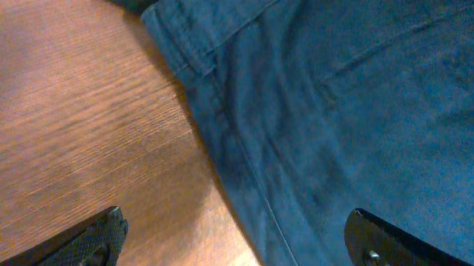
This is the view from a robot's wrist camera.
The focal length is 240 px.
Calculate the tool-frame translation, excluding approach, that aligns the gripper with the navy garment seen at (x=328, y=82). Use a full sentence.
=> Aligning the claw with the navy garment seen at (x=328, y=82) in the gripper's frame takes 0.054 m to the right and 0.040 m up.
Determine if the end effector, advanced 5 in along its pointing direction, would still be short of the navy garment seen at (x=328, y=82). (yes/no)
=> No.
